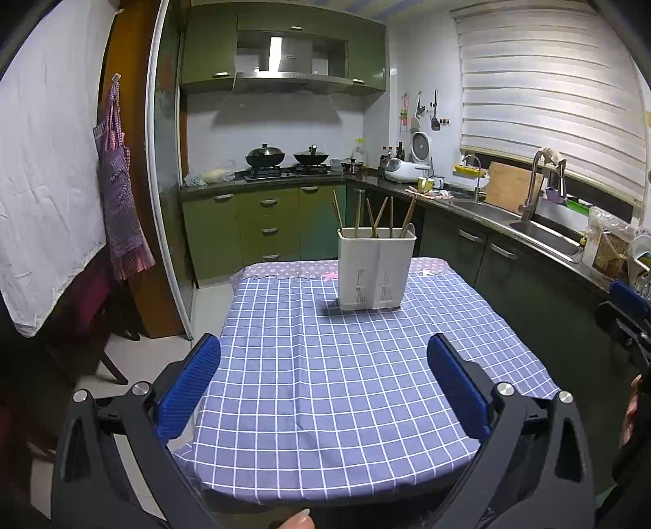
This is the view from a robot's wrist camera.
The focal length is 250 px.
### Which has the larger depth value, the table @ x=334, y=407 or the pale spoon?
The pale spoon

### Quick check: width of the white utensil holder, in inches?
5.5 in

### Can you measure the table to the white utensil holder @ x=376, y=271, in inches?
10.3 in

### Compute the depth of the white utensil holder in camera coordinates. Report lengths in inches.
18.5 in

